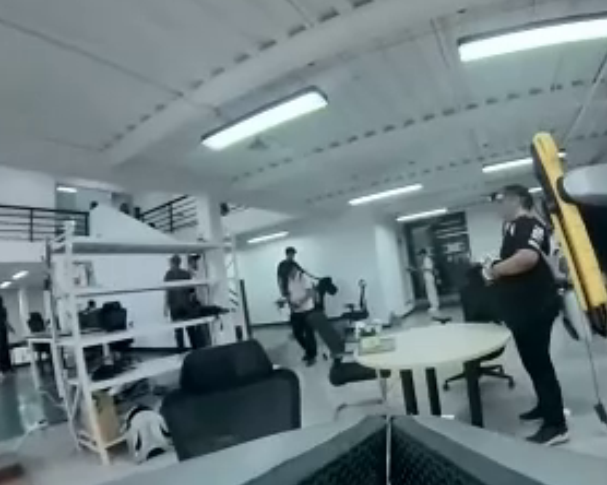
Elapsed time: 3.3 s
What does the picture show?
A bright indoor workspace with several people, a round table, office chairs, white shelves and long ceiling lights.

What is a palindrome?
A palindrome is a word or phrase that reads the same forwards and backwards.

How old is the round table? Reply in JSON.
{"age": null, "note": "can't tell from the photo"}

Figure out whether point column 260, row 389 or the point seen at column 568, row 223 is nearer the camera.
The point seen at column 568, row 223

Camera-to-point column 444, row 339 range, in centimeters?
Around 177cm

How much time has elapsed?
3.3 s

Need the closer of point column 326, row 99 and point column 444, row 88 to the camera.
Point column 326, row 99

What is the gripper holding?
It doesn't appear to be holding anything.

